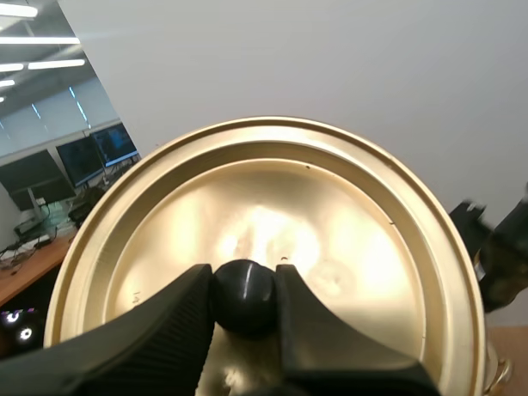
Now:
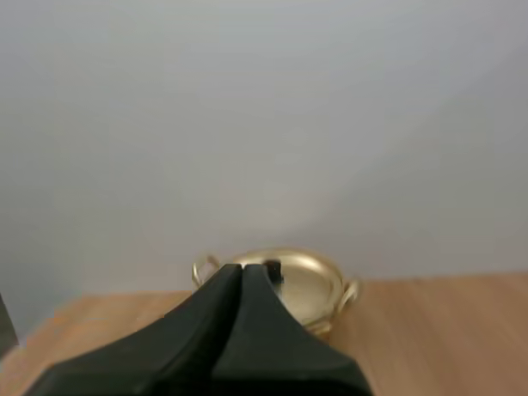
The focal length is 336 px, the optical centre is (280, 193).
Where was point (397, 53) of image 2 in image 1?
[527, 169]
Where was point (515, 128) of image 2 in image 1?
out of view
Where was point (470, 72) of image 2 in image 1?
out of view
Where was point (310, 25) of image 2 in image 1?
[444, 163]
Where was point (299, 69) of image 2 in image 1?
[438, 193]
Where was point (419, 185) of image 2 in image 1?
out of view
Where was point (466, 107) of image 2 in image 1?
out of view
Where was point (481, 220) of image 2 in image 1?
out of view
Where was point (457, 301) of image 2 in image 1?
out of view
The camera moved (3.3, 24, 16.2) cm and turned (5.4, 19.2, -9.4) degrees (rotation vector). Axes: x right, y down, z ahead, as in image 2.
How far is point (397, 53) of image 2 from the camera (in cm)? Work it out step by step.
Match in image 1: (527, 169)
Lens distortion: small
Corrected for the turn = (527, 169) rotated by (-5.4, -19.2, 9.4) degrees = (382, 228)
Shift in y = 228 - 53 = 175 px
Pixels from centre = 228 - 193 = 35 px
Depth = (focal length * move down - pixels from centre * move ahead) / shift = (336 * 24 - 35 * 16.2) / 175 = (8064 - 567) / 175 = 7497 / 175 = 42.8 cm
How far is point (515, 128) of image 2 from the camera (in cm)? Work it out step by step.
Match in image 1: out of view, so can't triangulate
Estimated depth: about 45.7 cm
